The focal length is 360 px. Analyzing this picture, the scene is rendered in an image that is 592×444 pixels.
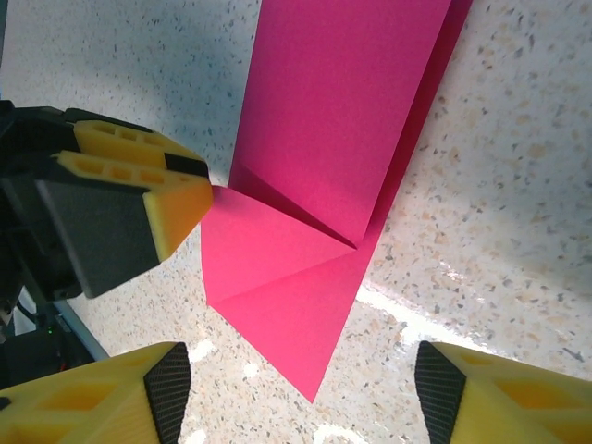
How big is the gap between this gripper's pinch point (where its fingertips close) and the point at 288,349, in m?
0.105

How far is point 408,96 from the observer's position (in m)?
0.128

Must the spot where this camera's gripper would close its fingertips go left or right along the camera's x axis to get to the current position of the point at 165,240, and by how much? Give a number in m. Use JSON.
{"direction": "left", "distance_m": 0.057}

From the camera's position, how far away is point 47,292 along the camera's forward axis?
153mm

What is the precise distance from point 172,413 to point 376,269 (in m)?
0.095

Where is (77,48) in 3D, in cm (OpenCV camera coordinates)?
(-19.9, -16.0, 32.4)

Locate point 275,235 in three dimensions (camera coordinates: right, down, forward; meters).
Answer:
(-0.011, 0.005, 0.172)

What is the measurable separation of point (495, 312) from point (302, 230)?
0.265ft

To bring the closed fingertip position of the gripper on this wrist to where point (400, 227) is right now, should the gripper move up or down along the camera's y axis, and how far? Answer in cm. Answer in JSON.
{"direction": "up", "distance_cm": 3.4}

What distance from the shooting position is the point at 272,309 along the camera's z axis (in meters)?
0.196

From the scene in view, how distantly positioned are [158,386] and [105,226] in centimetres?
8.5

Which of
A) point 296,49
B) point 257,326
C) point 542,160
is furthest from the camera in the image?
point 257,326

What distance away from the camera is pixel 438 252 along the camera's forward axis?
132 millimetres

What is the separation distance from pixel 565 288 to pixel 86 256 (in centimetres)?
16.8

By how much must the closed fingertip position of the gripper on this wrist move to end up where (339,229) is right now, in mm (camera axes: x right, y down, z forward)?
(17, -33, 60)

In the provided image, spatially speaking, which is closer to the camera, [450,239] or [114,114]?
[450,239]

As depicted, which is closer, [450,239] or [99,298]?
[450,239]

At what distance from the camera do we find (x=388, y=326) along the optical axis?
15.1 centimetres

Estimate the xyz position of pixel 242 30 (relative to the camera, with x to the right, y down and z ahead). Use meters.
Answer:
(-0.028, -0.099, 0.183)

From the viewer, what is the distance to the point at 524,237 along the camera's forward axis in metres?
0.113

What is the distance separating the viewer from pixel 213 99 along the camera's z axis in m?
0.206

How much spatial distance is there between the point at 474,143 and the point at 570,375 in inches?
3.06

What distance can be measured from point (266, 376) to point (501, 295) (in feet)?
0.455

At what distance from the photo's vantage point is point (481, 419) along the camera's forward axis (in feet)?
0.201

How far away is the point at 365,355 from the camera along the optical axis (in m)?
0.160

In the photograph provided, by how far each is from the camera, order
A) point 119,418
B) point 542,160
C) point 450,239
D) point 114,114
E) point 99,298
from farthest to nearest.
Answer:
point 99,298 → point 114,114 → point 450,239 → point 542,160 → point 119,418

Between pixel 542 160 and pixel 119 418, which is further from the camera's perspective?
pixel 542 160
